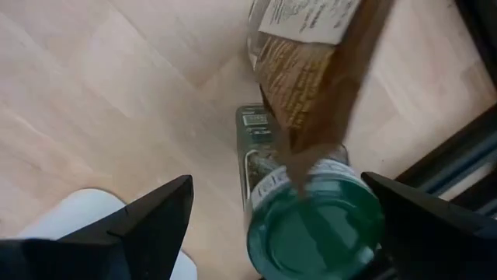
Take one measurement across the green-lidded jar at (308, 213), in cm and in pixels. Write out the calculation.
Real size ≈ 4.2 cm
Opposite edges: (248, 213), (382, 213)
Size in pixels = 382 − 248 = 134 px
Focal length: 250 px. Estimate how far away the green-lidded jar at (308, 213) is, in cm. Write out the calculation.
Depth = focal length × real size ÷ size in pixels = 250 × 4.2 ÷ 134 = 7.8 cm
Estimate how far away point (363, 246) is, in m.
0.08
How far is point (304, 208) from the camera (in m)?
0.07
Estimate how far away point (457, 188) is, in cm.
19.9
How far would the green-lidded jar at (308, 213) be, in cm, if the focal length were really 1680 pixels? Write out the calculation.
Depth = focal length × real size ÷ size in pixels = 1680 × 4.2 ÷ 134 = 52.7 cm
